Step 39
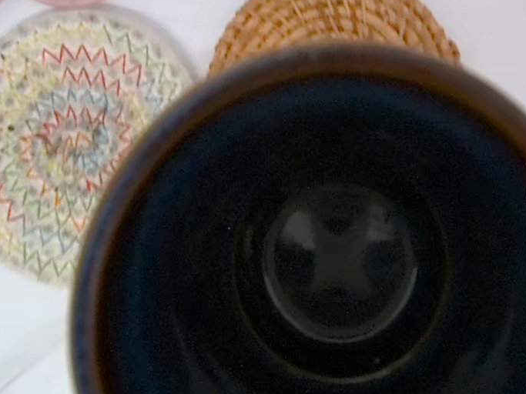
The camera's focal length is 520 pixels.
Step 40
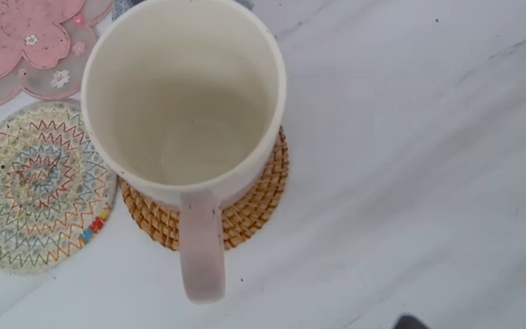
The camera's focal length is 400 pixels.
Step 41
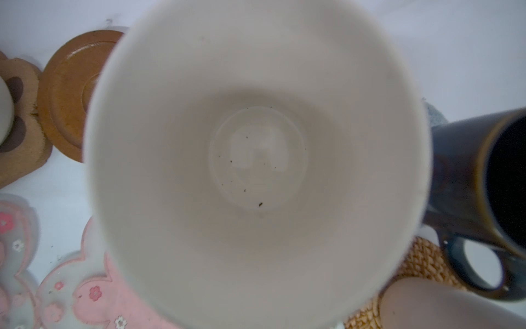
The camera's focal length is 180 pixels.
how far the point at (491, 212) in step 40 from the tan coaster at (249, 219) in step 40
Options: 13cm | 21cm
13cm
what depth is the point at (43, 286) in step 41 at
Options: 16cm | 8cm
16cm
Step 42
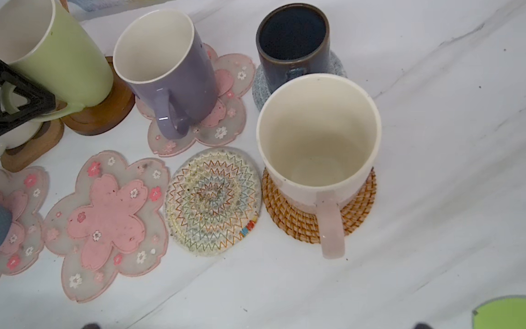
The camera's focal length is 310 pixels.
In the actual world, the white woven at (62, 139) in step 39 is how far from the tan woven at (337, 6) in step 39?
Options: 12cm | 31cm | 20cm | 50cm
12cm
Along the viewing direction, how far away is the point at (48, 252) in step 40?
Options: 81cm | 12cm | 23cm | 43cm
23cm
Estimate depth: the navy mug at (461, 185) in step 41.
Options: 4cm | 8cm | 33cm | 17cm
8cm
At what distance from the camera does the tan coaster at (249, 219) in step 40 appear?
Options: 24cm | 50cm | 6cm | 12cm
24cm
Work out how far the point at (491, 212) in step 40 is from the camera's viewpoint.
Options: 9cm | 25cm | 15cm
25cm
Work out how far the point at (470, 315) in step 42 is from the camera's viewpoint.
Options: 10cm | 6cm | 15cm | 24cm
24cm
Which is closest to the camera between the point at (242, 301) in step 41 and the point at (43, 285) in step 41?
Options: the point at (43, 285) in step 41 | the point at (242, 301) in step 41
the point at (242, 301) in step 41
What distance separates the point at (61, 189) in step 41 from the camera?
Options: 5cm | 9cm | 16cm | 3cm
16cm
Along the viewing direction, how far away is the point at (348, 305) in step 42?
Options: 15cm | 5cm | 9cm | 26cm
26cm
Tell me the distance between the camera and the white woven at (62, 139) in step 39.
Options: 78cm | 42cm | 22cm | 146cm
22cm
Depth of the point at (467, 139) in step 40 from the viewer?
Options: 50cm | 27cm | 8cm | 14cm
27cm
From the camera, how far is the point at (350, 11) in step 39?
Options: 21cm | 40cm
21cm
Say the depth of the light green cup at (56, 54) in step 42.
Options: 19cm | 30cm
30cm
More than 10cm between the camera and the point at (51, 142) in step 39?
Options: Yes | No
Yes
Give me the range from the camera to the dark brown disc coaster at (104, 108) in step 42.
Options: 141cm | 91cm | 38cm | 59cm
38cm
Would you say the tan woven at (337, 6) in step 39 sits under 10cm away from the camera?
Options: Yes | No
No
